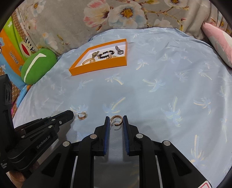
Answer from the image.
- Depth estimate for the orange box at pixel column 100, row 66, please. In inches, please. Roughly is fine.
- 10 inches
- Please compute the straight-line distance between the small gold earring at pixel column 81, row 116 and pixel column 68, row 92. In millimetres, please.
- 114 millimetres
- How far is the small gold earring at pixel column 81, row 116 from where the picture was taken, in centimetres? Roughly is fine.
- 17 centimetres
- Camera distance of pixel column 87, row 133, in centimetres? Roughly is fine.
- 14 centimetres
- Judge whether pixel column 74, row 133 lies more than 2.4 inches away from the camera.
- yes
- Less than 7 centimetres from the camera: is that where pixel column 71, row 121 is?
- no
